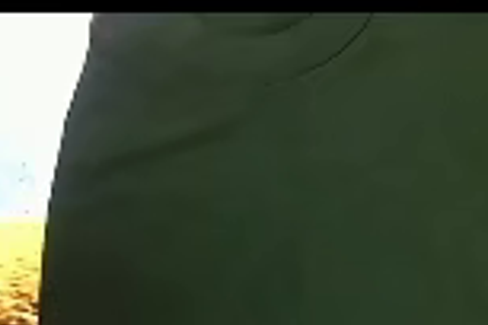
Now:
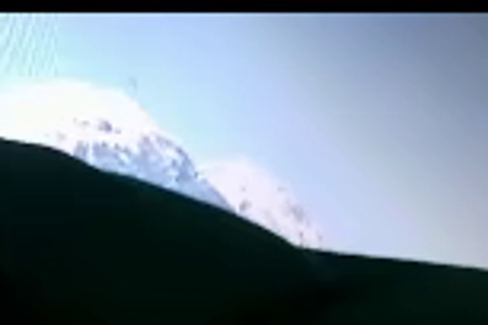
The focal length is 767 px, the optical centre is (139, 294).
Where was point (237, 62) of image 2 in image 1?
out of view
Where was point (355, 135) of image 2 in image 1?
out of view
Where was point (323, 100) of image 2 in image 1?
out of view
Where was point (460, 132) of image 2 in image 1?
out of view
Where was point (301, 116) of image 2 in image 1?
out of view
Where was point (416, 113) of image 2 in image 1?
out of view
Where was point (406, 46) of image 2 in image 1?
out of view
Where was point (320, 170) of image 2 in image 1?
out of view
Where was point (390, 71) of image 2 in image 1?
out of view
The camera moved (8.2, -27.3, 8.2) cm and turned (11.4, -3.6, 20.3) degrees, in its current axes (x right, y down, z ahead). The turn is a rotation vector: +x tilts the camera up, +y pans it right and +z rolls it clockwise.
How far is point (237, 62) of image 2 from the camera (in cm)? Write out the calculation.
Match in image 1: out of view, so can't triangulate
Depth by eye ≈ 29.0 cm
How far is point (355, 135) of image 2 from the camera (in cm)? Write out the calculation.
Match in image 1: out of view, so can't triangulate
Depth by eye ≈ 31.2 cm
